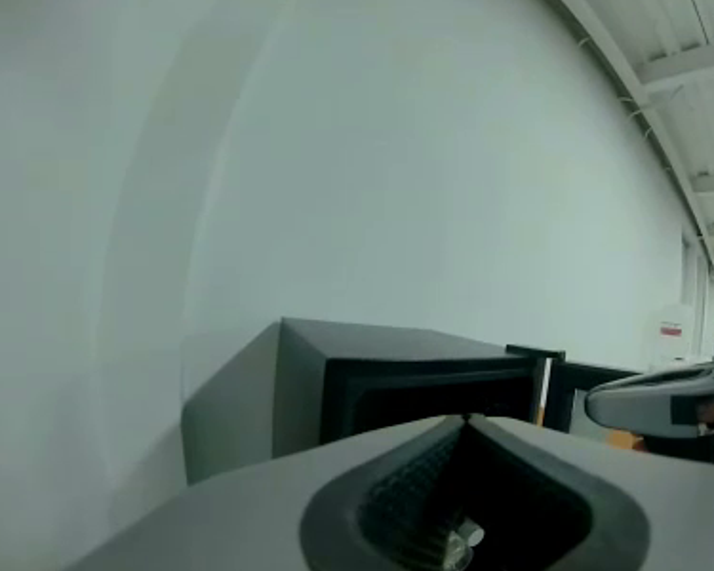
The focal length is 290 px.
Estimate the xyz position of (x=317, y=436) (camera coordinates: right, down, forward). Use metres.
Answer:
(-0.047, 0.151, 0.286)

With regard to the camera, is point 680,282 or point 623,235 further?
point 680,282

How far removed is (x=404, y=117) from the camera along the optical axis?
26.80 inches

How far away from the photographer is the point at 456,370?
34.1 centimetres

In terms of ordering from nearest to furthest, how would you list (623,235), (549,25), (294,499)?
(294,499)
(549,25)
(623,235)

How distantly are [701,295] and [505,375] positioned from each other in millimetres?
5851

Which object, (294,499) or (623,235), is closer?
(294,499)

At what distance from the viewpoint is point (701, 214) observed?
6.073 feet

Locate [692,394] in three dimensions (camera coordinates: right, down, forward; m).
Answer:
(0.185, 0.070, 0.086)

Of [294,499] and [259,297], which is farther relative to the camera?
[259,297]

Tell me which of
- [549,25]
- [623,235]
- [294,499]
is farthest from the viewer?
[623,235]

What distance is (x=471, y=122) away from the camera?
29.78 inches

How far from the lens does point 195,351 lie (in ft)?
1.829

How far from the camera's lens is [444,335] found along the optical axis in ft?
2.019

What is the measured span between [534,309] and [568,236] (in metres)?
0.390

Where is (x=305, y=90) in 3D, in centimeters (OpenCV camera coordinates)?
(-13.8, -42.4, 59.0)

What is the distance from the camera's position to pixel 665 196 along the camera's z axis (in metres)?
1.559

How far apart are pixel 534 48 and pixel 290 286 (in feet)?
4.436

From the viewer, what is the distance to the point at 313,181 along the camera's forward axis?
0.617 metres

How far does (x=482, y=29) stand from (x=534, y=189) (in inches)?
25.18

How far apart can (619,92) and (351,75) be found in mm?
2012

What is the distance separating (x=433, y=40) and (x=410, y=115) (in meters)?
0.299

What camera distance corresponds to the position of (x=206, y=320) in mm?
562
